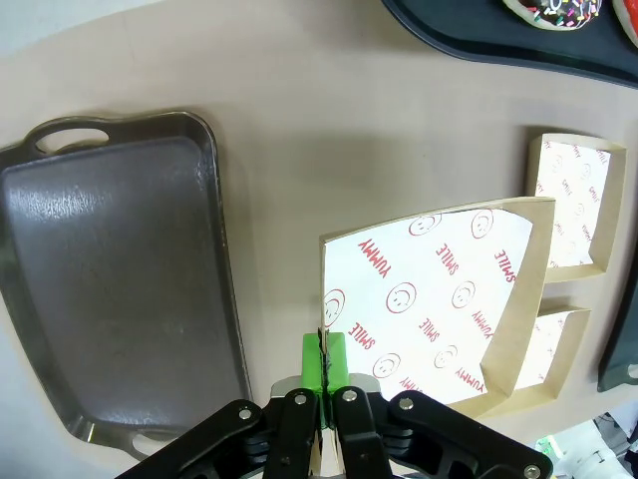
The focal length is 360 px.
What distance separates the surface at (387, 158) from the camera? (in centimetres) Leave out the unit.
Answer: 29.5
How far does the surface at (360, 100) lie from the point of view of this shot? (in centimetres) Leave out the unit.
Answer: 27.8
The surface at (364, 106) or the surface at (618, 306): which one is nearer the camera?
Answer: surface at (364, 106)
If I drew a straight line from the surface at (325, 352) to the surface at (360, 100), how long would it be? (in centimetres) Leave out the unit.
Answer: 21.9
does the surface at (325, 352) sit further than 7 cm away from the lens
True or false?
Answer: True.
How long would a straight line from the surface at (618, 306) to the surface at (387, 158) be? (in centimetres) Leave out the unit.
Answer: 39.9
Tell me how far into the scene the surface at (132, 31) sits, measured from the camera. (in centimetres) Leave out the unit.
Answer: 24.5
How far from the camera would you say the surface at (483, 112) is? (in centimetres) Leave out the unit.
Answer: 28.4
